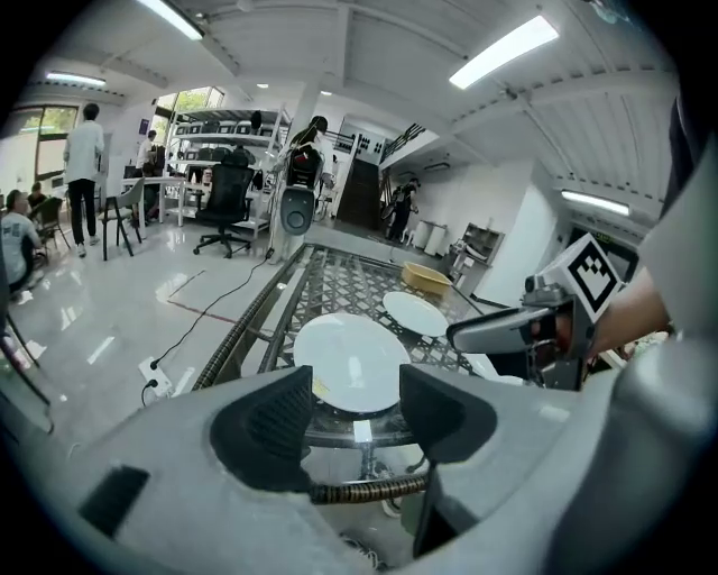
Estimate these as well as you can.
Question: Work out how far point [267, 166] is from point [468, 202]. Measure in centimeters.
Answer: I'd say 386.5 cm.

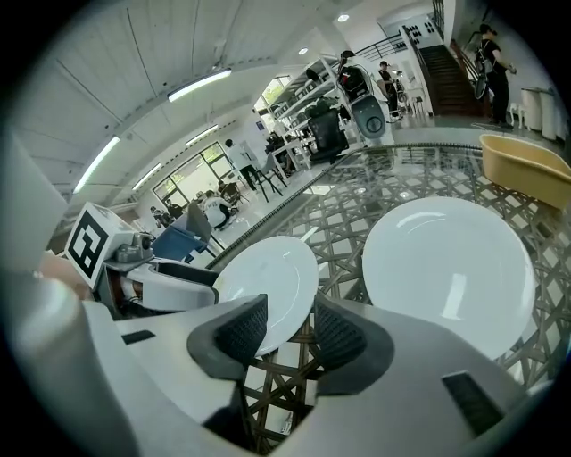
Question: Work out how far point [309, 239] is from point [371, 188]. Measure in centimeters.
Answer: I'd say 14.9 cm.

